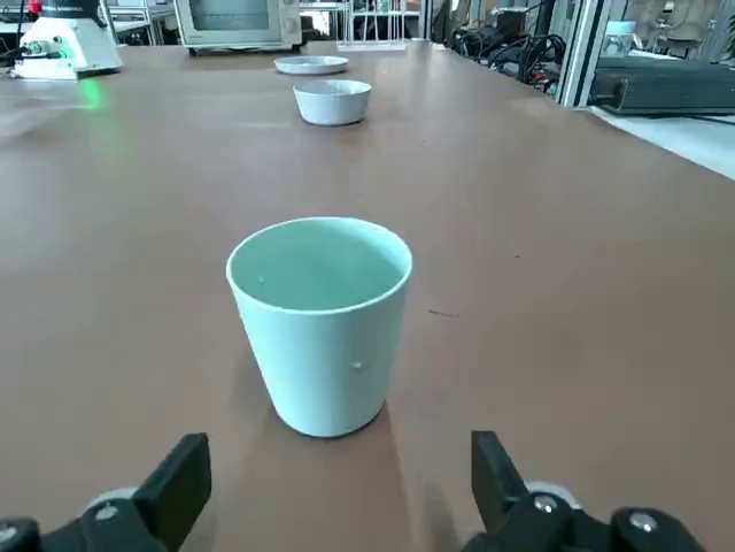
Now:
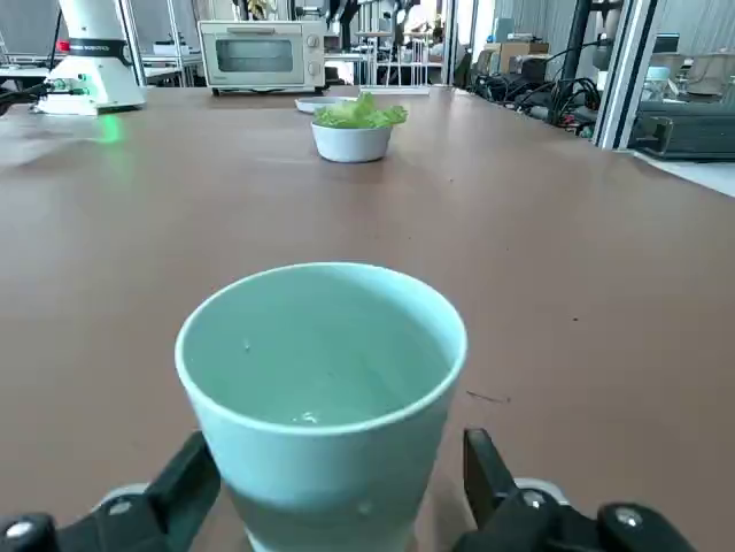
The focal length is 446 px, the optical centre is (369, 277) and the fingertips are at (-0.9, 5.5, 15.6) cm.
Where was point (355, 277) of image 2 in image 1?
[337, 227]
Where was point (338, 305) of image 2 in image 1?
[328, 245]
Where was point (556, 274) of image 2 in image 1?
[509, 220]
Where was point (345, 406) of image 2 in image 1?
[333, 304]
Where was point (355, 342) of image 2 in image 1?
[340, 271]
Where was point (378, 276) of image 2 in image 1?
[353, 225]
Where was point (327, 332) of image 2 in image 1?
[321, 265]
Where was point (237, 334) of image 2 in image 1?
[256, 272]
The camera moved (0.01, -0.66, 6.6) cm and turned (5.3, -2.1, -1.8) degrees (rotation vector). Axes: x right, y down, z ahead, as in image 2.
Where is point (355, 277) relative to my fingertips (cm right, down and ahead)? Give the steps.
Same point in image 1: (337, 227)
Lens distortion: small
Without the rotation = (337, 227) rotated by (-5.3, 2.1, 1.8) degrees = (354, 268)
Shift in y = 268 - 277 = -9 px, too small to triangulate
Depth by eye ~ 14.8 cm
Right of the camera = (x - centre x) * depth / focal length = (355 - 369) * 14.8 / 446 = -0.5 cm
Down from the camera = (y - centre y) * depth / focal length = (277 - 277) * 14.8 / 446 = 0.0 cm
From the fingertips = (right, down, depth) - fingertips = (-0.5, 0.0, 14.8) - (-0.9, 5.5, 15.6) = (0.4, -5.5, -0.8) cm
Is that point where the fingertips would close? no
